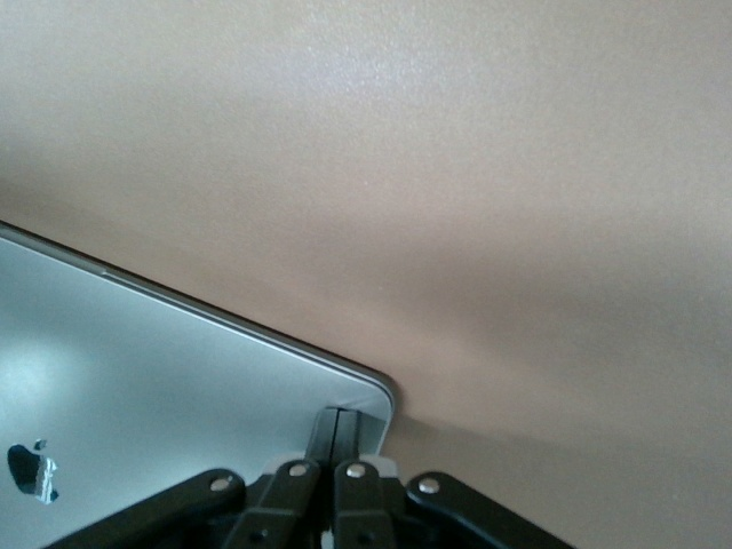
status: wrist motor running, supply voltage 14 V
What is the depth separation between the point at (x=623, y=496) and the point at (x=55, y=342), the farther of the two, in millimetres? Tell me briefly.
Taking the point at (x=623, y=496) as the reference, the point at (x=55, y=342) is farther away by 27mm.

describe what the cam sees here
A black gripper is at the corner of a silver device with an Apple logo, which lies on a smooth beige surface.

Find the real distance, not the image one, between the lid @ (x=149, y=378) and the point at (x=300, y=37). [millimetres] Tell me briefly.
The real-world distance between the lid @ (x=149, y=378) and the point at (x=300, y=37) is approximately 138mm.

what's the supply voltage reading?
The supply voltage is 14 V.

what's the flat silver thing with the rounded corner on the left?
It's an Apple device, a laptop or tablet, with the logo side showing.

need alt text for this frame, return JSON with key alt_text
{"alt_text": "Black gripper fingers at the corner of a silver Apple device on a plain beige surface"}

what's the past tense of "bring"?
brought

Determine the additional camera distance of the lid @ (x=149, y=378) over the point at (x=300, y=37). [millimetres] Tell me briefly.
With the point at (x=300, y=37) set to zero depth, the lid @ (x=149, y=378) sits at 29mm.

